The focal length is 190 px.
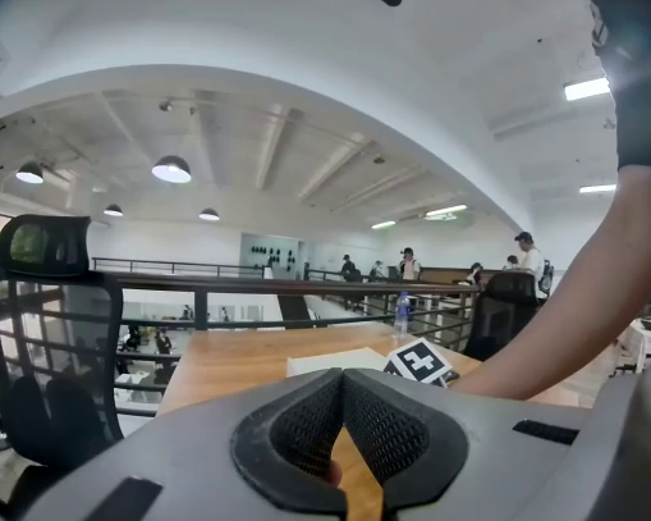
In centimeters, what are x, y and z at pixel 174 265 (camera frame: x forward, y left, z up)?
(491.1, 444.5, -9.9)

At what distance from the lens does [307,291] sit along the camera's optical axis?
41.43 inches

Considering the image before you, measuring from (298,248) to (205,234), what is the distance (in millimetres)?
2919

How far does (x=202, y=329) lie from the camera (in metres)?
0.811

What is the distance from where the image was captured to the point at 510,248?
12.185 feet

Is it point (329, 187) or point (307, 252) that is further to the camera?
point (307, 252)

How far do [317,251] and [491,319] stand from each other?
17.170 feet

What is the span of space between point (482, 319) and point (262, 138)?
4.775 metres

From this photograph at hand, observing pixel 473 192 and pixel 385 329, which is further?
pixel 473 192

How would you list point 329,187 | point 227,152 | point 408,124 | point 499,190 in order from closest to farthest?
point 408,124, point 499,190, point 227,152, point 329,187

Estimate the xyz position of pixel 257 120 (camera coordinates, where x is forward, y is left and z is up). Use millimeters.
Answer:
(3238, 1335, 2719)

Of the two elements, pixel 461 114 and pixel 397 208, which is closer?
pixel 461 114

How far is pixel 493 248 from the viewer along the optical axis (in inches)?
159.53

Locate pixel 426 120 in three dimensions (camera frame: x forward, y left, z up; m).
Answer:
(1.502, -0.948, 1.364)

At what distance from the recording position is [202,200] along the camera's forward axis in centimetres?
510.5

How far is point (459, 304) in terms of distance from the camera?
6.696ft

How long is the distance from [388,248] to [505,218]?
383.4cm

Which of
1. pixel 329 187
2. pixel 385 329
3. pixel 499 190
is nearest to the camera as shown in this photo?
pixel 385 329

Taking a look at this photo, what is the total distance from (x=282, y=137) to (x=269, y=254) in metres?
3.393

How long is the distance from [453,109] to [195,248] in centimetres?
661.9

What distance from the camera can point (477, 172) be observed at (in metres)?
1.872

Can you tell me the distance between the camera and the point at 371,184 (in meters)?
4.972

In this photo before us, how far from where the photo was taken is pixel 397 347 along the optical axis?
0.744 metres
